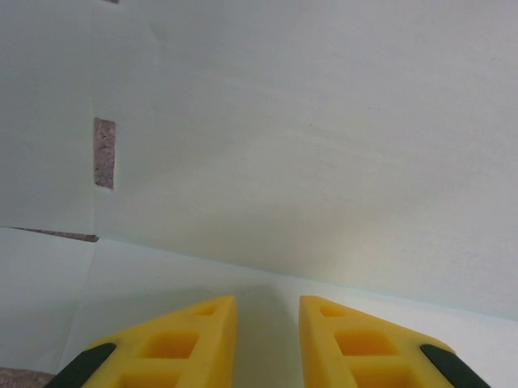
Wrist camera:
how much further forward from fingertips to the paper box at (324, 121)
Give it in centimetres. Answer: 1.3cm
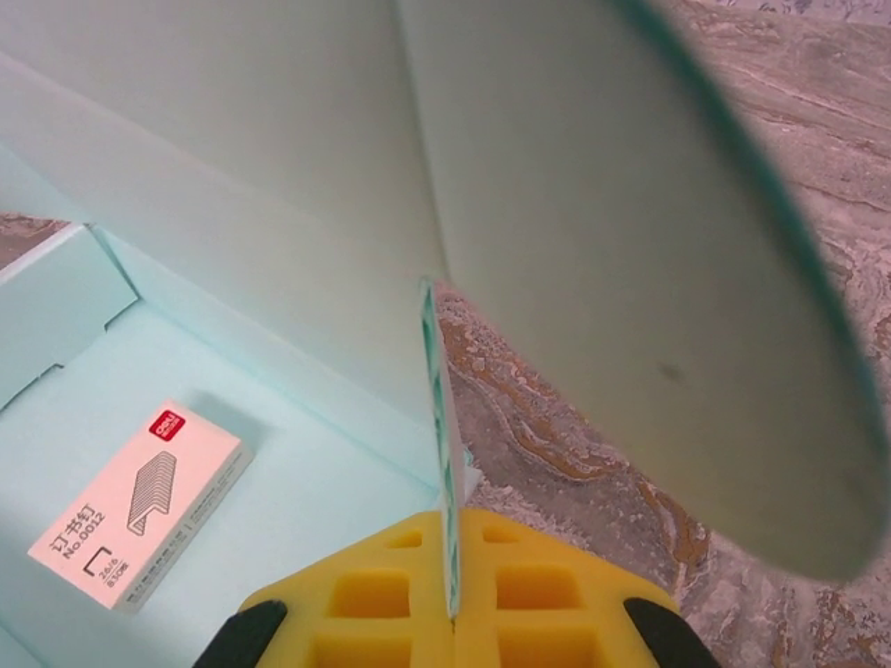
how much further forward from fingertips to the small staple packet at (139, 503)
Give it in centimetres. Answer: 5.2cm
